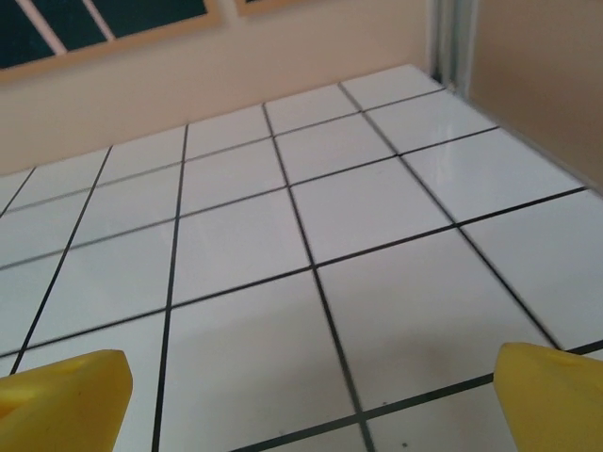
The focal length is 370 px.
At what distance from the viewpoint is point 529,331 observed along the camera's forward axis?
0.609ft

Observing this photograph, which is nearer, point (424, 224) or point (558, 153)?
point (424, 224)

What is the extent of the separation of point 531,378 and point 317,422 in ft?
0.39

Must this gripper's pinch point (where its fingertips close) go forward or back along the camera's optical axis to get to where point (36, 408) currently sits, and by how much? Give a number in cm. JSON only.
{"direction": "back", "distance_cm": 2.9}

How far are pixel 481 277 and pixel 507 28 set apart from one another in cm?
29.7

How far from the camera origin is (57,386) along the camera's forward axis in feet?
0.23

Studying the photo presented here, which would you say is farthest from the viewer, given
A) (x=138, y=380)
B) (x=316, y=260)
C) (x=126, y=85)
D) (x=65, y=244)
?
(x=126, y=85)

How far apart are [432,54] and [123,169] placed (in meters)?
0.40

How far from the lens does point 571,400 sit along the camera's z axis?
0.220 ft

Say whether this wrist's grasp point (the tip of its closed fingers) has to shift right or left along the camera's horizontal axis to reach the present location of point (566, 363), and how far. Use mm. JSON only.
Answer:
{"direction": "right", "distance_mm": 52}

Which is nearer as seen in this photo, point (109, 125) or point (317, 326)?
point (317, 326)

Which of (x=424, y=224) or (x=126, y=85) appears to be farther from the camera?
(x=126, y=85)

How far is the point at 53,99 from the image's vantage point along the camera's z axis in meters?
0.42

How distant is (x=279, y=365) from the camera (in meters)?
0.20

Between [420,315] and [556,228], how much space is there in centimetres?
10.9

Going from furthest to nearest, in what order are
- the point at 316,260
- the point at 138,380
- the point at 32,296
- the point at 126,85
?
the point at 126,85 > the point at 32,296 > the point at 316,260 > the point at 138,380

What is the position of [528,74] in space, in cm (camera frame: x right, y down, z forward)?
(22.1, -15.1, 35.9)

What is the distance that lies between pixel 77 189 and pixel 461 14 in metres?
0.47

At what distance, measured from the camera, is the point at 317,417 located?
17.5 centimetres

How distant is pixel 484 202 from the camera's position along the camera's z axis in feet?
0.85

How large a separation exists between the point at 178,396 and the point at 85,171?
0.34m

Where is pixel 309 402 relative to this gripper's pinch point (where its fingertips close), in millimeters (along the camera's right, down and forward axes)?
(2, 50, 88)

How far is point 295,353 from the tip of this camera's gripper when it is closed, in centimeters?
11.5

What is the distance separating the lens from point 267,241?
0.28m

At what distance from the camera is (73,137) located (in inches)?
17.93

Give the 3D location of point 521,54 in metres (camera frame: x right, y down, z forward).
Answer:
(0.216, -0.172, 0.361)

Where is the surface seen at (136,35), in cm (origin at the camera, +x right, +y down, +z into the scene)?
(-18.0, -21.3, 40.3)
